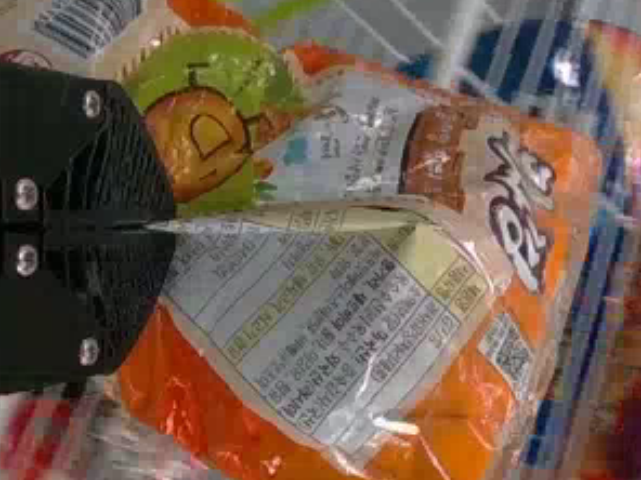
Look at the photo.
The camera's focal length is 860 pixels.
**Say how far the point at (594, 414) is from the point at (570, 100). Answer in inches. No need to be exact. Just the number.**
7

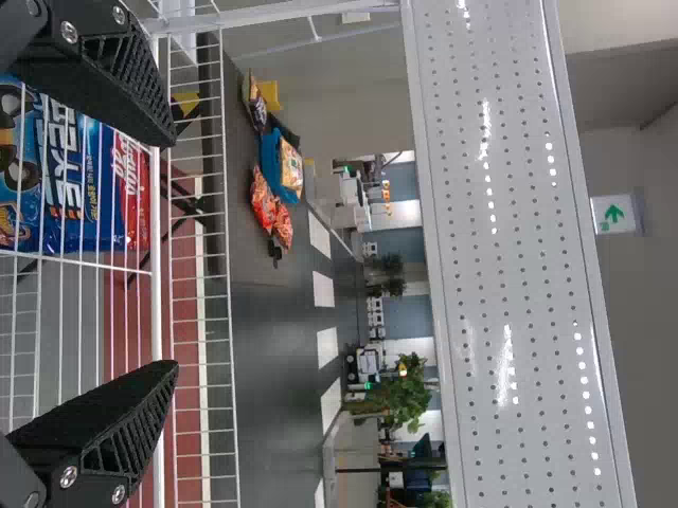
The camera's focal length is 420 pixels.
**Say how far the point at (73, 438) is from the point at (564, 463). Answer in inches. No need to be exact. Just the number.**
19

